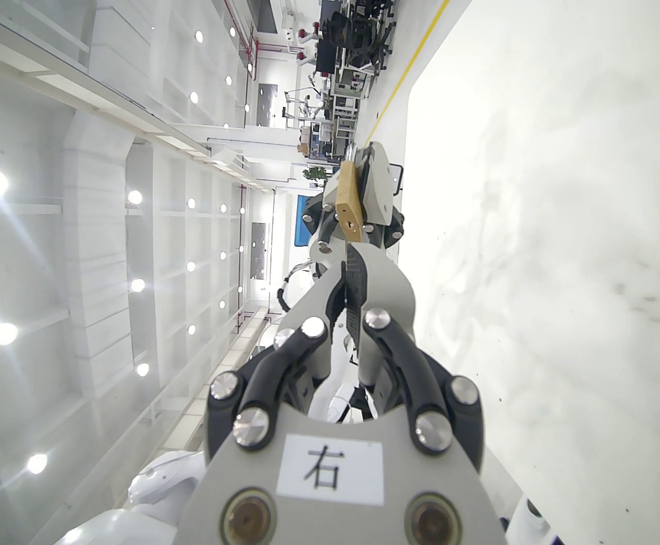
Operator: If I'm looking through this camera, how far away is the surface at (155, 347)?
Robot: Close to 3.732 meters.
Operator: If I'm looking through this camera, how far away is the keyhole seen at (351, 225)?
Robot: Close to 0.161 meters.
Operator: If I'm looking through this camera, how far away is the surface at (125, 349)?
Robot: Close to 3.212 meters.
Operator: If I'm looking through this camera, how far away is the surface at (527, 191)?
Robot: Close to 0.238 meters.
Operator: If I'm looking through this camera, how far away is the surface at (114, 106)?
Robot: Close to 2.432 meters.
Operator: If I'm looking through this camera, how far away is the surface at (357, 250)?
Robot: Close to 0.114 meters.
